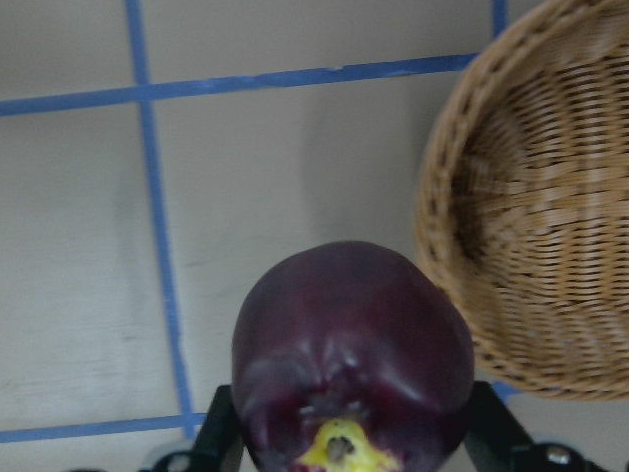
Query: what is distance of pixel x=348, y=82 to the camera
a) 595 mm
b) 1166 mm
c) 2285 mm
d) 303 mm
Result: d
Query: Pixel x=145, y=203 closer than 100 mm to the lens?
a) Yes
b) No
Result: b
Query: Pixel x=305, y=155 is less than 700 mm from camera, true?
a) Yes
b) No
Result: a
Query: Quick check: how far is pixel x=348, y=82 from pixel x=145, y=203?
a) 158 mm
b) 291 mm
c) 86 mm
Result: a
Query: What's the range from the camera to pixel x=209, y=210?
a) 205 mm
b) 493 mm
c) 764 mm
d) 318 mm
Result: d
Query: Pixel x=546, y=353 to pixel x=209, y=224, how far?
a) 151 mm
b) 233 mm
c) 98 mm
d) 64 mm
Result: b
